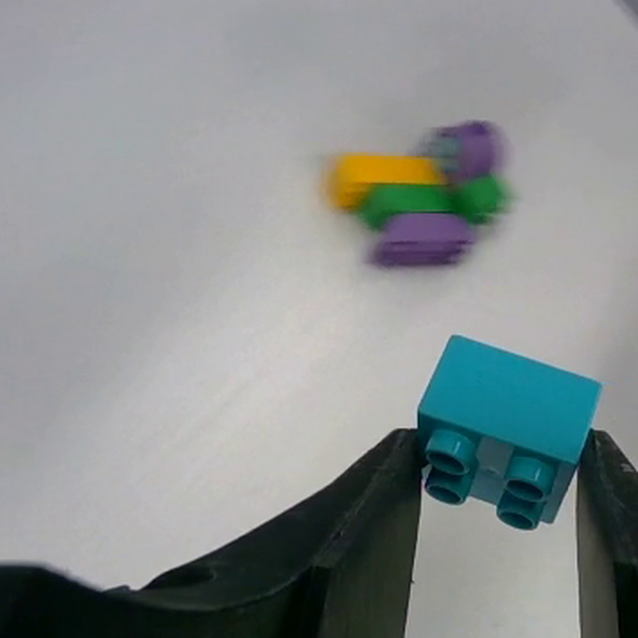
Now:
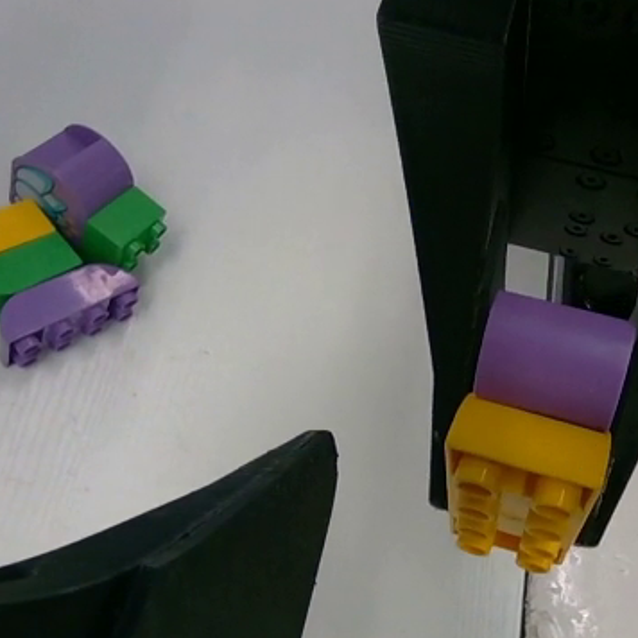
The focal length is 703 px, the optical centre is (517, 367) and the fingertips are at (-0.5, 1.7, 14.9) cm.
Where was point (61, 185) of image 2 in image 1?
[461, 154]
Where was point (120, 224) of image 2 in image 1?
[479, 195]
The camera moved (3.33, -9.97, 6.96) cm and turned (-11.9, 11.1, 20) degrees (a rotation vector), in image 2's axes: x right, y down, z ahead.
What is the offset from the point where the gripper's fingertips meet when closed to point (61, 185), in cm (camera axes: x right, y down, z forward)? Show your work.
Same point in image 1: (461, 154)
Lens distortion: small
Corrected for the turn = (461, 154) rotated by (11.9, -11.1, -20) degrees = (202, 32)
Shift in y = 32 − 185 = -153 px
Pixels from centre = 32 − 367 = -335 px
Depth = (focal length × move down − pixels from centre × move ahead) ÷ shift = (703 × (-9.97) − (-335) × 6.96) ÷ (-153) = (-7008.91 − (-2331.6)) ÷ (-153) = -4677.31 ÷ (-153) = 30.6 cm
Right of the camera ≈ -20.2 cm
Down from the camera ≈ -8.1 cm
From the fingertips = (right, down, depth) − fingertips = (-20.2, -8.1, 30.6) − (-0.5, 1.7, 14.9) = (-19.7, -9.8, 15.7) cm
Would the fingertips close on that exact spot? no
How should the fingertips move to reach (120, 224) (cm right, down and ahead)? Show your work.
Same point in image 1: (479, 195)
Lens distortion: small
Corrected for the turn = (479, 195) rotated by (11.9, -11.1, -20) degrees = (242, 74)
Shift in y = 74 − 224 = -150 px
Pixels from centre = 74 − 367 = -293 px
Depth = (focal length × move down − pixels from centre × move ahead) ÷ shift = (703 × (-9.97) − (-293) × 6.96) ÷ (-150) = (-7008.91 − (-2039.28)) ÷ (-150) = -4969.63 ÷ (-150) = 33.1 cm
Right of the camera ≈ -18.9 cm
Down from the camera ≈ -6.8 cm
From the fingertips = (right, down, depth) − fingertips = (-18.9, -6.8, 33.1) − (-0.5, 1.7, 14.9) = (-18.4, -8.5, 18.2) cm
Would the fingertips close on that exact spot? no
